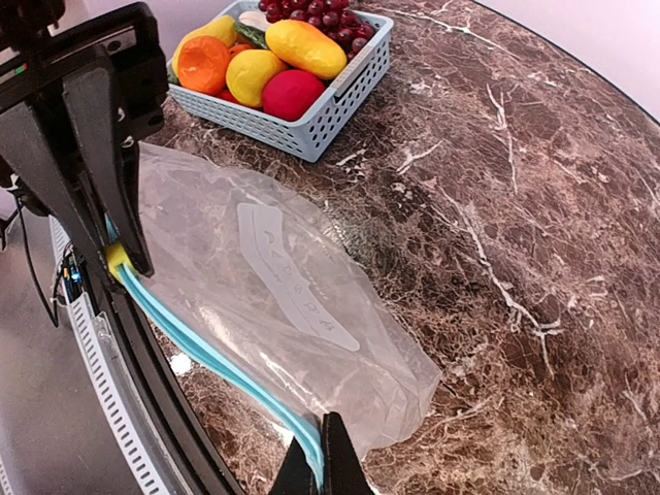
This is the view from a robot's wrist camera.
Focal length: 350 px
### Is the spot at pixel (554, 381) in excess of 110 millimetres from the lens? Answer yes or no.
yes

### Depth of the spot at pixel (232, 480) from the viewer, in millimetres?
It's 306 millimetres away.

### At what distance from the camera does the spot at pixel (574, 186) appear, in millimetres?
Maybe 328 millimetres.

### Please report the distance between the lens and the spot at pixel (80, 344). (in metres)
The spot at pixel (80, 344) sits about 0.406 metres away.

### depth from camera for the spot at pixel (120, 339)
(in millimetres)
It's about 393 millimetres away.

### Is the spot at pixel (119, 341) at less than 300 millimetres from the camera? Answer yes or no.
no

